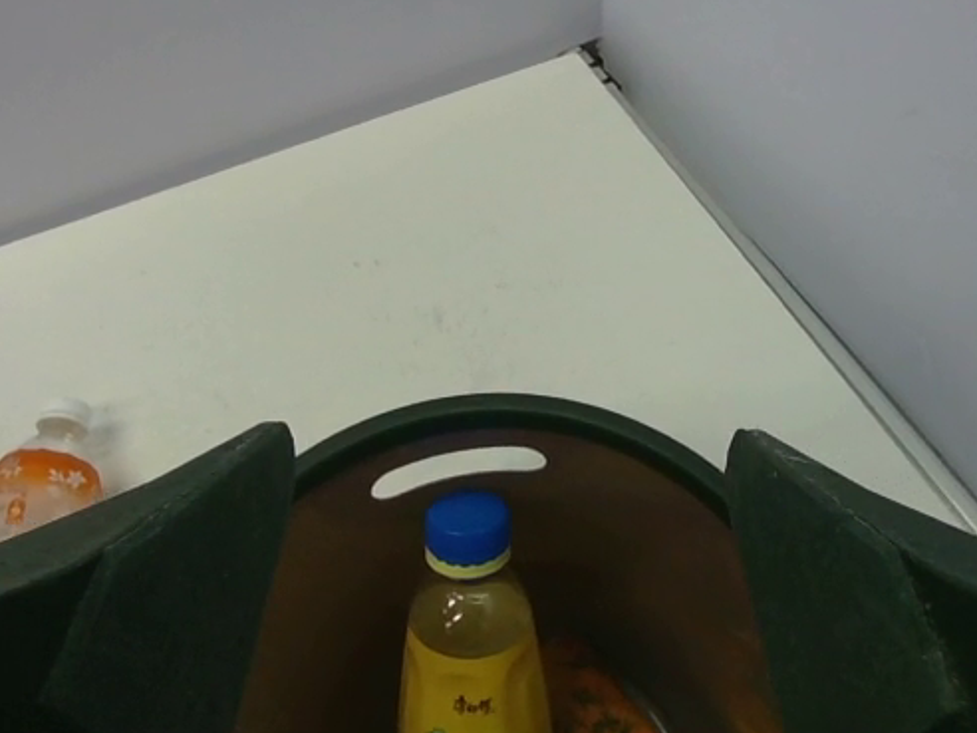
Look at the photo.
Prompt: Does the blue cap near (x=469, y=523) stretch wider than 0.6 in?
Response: yep

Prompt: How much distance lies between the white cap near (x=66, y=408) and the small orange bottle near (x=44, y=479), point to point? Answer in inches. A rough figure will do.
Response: roughly 3 in

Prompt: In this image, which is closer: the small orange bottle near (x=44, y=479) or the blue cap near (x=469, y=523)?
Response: I'd say the blue cap.

